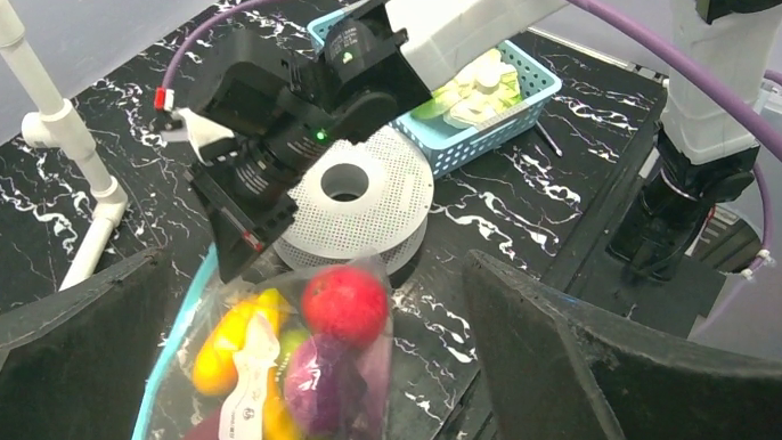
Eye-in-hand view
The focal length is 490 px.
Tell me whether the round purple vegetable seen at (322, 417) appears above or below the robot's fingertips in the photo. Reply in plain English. The round purple vegetable seen at (322, 417) appears below the robot's fingertips in the photo.
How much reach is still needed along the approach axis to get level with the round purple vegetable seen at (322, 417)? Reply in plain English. The round purple vegetable seen at (322, 417) lies ahead of the gripper tips, along the gripper axis, by 3.6 cm.
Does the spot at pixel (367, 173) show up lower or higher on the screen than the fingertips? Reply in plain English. The spot at pixel (367, 173) is higher in the picture.
